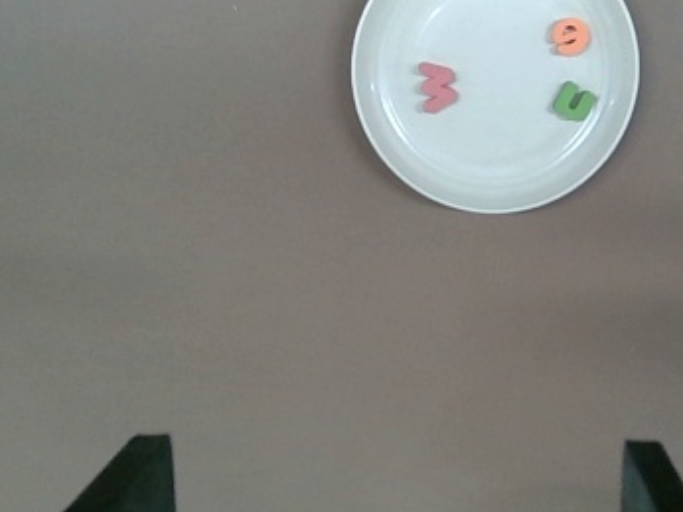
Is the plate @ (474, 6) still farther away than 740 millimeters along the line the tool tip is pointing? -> No.
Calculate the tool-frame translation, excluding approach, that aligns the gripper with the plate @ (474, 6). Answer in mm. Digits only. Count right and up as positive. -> (28, 136)
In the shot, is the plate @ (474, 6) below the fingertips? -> No.
